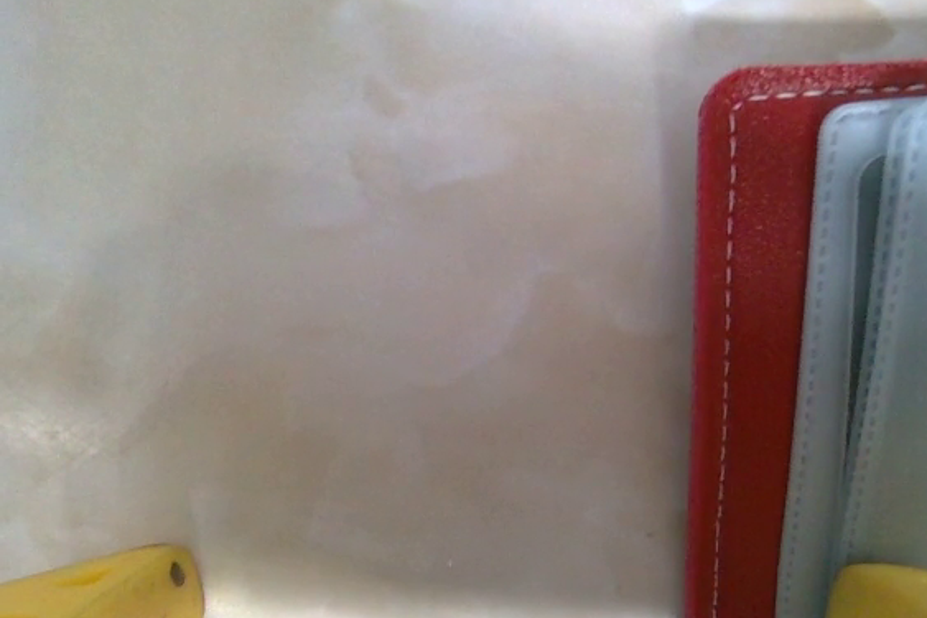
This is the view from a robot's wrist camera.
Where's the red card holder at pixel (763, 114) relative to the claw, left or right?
Right.
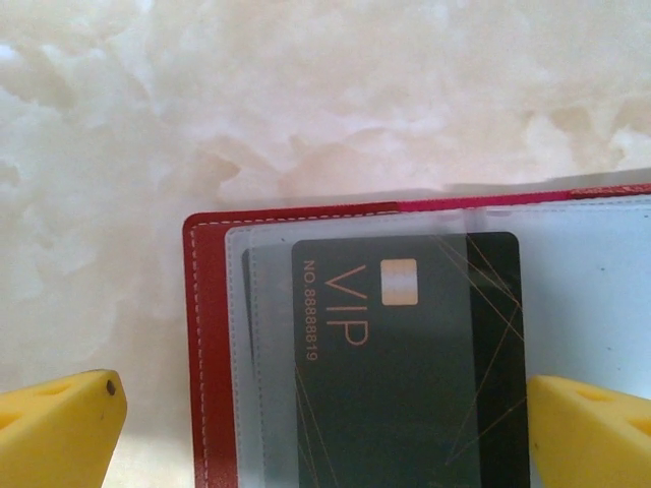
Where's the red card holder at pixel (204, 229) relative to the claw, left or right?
Left.
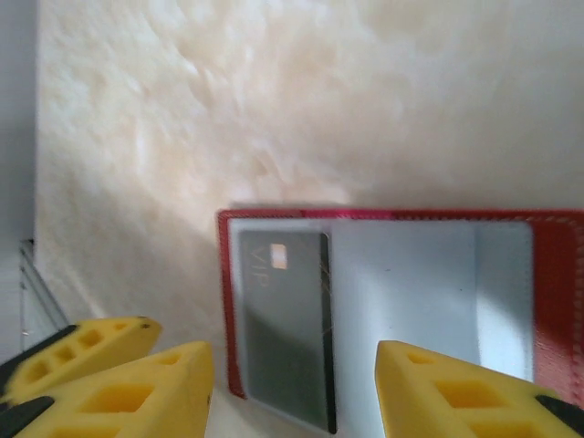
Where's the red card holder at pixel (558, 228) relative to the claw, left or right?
Right.
